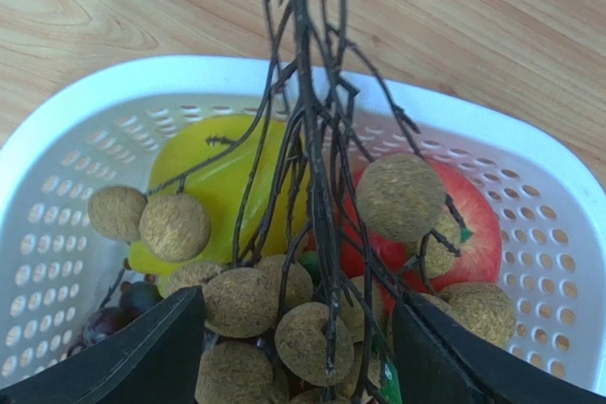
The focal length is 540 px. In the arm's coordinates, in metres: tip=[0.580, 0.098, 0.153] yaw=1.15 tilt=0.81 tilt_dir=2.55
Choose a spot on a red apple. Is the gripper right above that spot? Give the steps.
Red apple: at (472, 233)
Spot straight below the gripper: (283, 287)
Offset right in the image ≈ 0.078 m
Offset up in the image ≈ 0.013 m
Image right, in the arm's axes = (cos(yaw), sin(yaw)) = (cos(1.15), sin(1.15)) = (0.408, 0.913)
Image up, in the arm's axes = (-sin(yaw), cos(yaw)) = (-0.913, 0.408)
Move = offset right × image right + offset up × image up = 0.078 × (0.408, 0.913) + 0.013 × (-0.913, 0.408) = (0.020, 0.077) m
New position = tip + move = (0.580, 0.098) + (0.020, 0.077) = (0.600, 0.175) m
Length of the move = √(0.020² + 0.077²) = 0.080 m
Lined up (within 0.02 m)? 0.080 ≥ 0.02, so no
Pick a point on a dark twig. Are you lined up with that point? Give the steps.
Dark twig: at (331, 332)
Spot straight below the gripper: (283, 287)
Offset right in the image ≈ 0.011 m
Offset up in the image ≈ -0.009 m
Image right, in the arm's axes = (cos(yaw), sin(yaw)) = (cos(1.15), sin(1.15)) = (0.408, 0.913)
Image up, in the arm's axes = (-sin(yaw), cos(yaw)) = (-0.913, 0.408)
Move = offset right × image right + offset up × image up = 0.011 × (0.408, 0.913) + (-0.009) × (-0.913, 0.408) = (0.013, 0.006) m
New position = tip + move = (0.580, 0.098) + (0.013, 0.006) = (0.593, 0.104) m
Length of the move = √(0.013² + 0.006²) = 0.014 m
Lined up (within 0.02 m)? 0.014 < 0.02, so yes
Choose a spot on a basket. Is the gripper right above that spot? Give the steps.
Basket: at (20, 191)
Spot straight below the gripper: (283, 287)
Offset right in the image ≈ -0.082 m
Offset up in the image ≈ 0.030 m
Image right, in the arm's axes = (cos(yaw), sin(yaw)) = (cos(1.15), sin(1.15)) = (0.408, 0.913)
Image up, in the arm's axes = (-sin(yaw), cos(yaw)) = (-0.913, 0.408)
Move = offset right × image right + offset up × image up = -0.082 × (0.408, 0.913) + 0.030 × (-0.913, 0.408) = (-0.061, -0.063) m
New position = tip + move = (0.580, 0.098) + (-0.061, -0.063) = (0.519, 0.035) m
Length of the move = √((-0.061)² + (-0.063)²) = 0.088 m
Lined up (within 0.02 m)? 0.088 ≥ 0.02, so no
